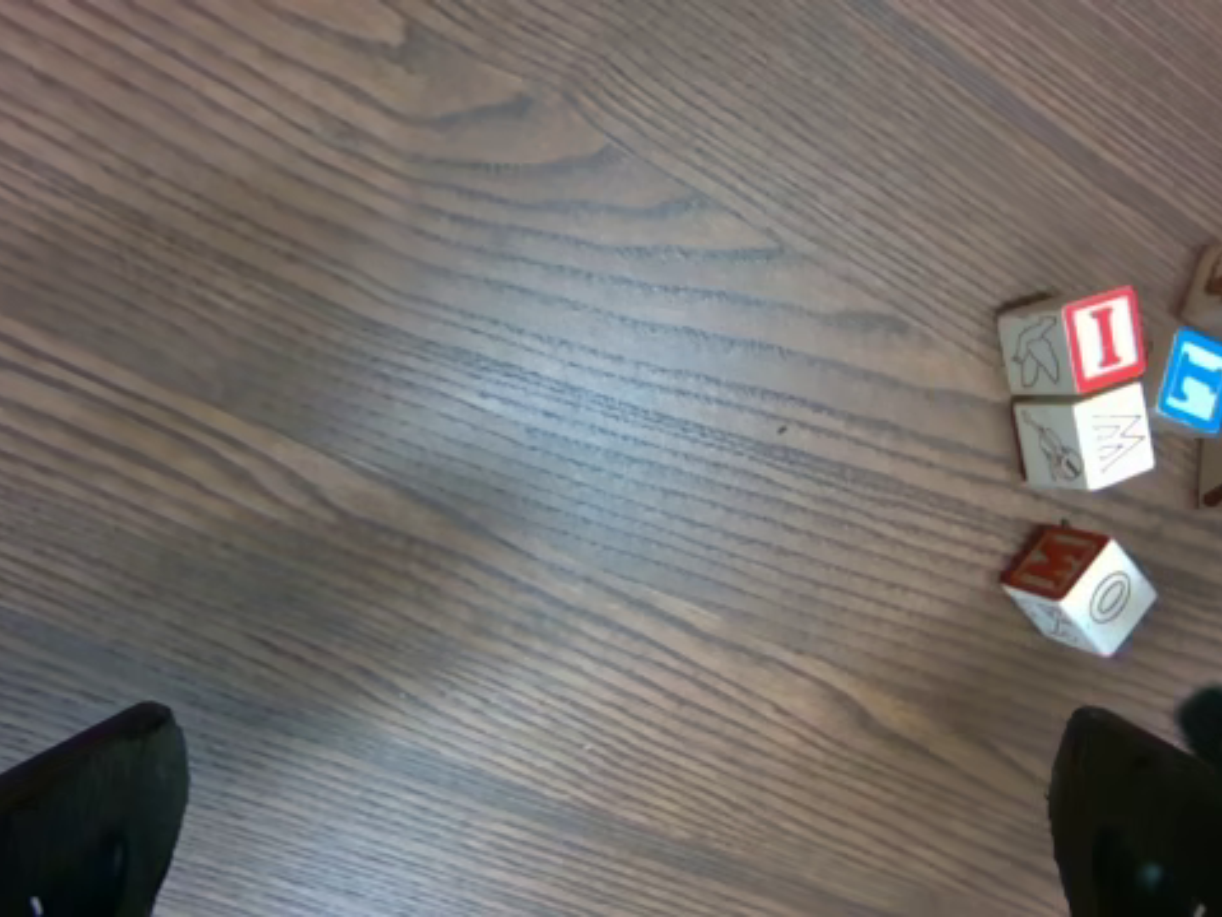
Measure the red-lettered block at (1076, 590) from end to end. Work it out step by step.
Real size ≈ 4.1 cm
Edges: (1043, 633), (1114, 543)
Size in the image = sqrt((1114 - 1043)^2 + (633 - 543)^2) = 115 px
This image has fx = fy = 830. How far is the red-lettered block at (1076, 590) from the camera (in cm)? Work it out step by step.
Distance from the camera = focal length * real size / size in the image = 830 * 4.1 / 115 = 29.6 cm
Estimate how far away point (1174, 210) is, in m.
0.315
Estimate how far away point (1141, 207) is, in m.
0.311
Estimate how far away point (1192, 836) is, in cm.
6.8
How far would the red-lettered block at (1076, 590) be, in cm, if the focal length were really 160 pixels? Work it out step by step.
Distance from the camera = focal length * real size / size in the image = 160 * 4.1 / 115 = 5.7 cm
